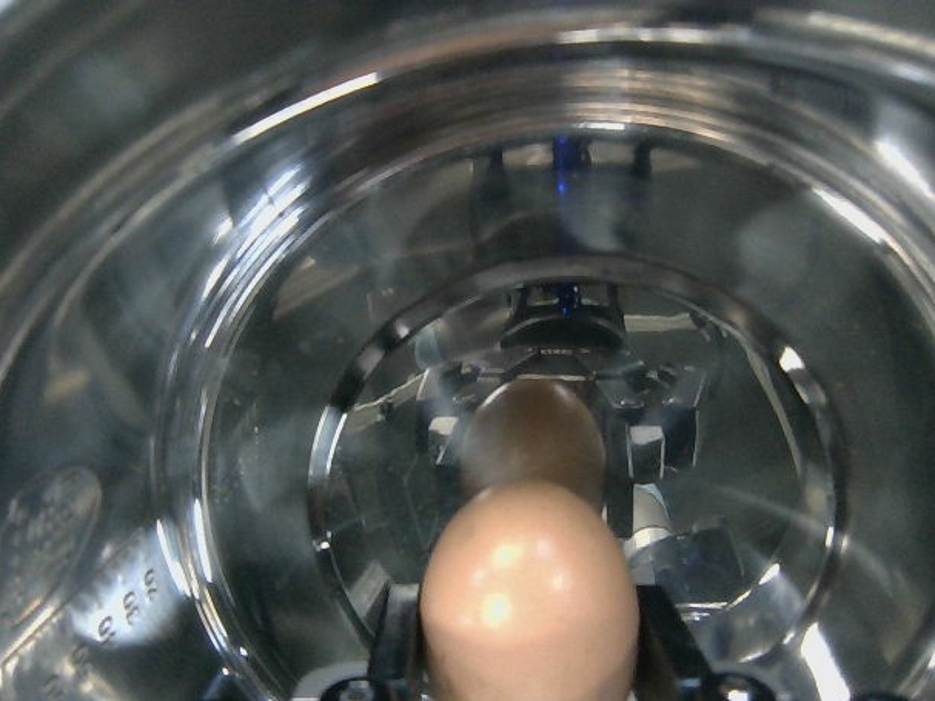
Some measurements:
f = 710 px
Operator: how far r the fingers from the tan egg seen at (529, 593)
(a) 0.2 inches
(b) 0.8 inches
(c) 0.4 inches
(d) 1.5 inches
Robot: d
